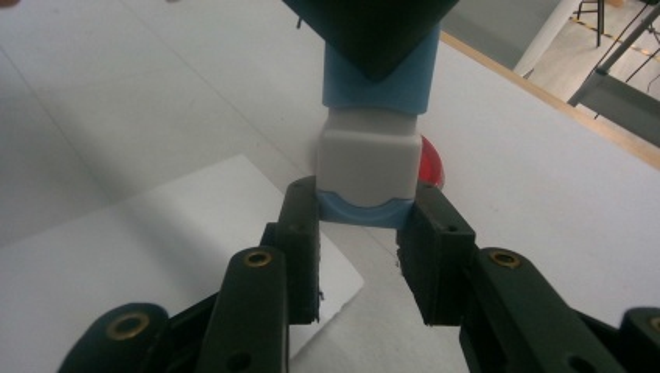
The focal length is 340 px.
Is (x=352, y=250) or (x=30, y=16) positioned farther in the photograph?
(x=30, y=16)

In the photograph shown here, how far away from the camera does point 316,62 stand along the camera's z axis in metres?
0.291

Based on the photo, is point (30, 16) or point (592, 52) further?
point (592, 52)

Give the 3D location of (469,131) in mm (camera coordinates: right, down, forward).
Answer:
(115, -45, 278)

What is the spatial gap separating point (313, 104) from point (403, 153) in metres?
0.177

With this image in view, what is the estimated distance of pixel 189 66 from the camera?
241 millimetres

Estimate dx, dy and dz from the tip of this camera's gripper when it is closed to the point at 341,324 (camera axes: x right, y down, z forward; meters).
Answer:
(-0.004, 0.052, 0.032)

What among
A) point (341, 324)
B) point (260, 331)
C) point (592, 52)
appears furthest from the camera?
point (592, 52)

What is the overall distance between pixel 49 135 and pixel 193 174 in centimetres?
7.5

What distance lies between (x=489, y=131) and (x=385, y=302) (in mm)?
197

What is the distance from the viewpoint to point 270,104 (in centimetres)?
23.5

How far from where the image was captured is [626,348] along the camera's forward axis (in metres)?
0.056

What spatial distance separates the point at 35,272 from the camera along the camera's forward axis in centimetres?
12.8

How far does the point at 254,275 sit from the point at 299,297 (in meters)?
0.015

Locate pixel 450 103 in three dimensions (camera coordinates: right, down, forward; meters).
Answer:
(0.109, -0.074, 0.303)

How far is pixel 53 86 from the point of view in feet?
0.642

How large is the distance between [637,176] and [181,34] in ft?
1.329

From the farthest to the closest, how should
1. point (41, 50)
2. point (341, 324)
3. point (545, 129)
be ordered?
1. point (545, 129)
2. point (41, 50)
3. point (341, 324)

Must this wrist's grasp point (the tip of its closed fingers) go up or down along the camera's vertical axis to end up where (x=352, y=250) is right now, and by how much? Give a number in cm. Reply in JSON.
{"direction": "down", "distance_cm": 2.6}

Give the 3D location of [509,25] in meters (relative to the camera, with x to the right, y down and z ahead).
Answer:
(0.748, -0.667, 1.394)

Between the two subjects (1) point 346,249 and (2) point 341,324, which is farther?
(1) point 346,249

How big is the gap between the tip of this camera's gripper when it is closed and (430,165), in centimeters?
11.3

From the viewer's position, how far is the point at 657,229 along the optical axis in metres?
0.250

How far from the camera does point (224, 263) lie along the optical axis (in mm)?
147

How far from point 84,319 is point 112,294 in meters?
0.011

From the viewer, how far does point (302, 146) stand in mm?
215

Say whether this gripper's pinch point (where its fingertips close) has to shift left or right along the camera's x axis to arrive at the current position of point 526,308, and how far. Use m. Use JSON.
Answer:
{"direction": "right", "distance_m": 0.024}
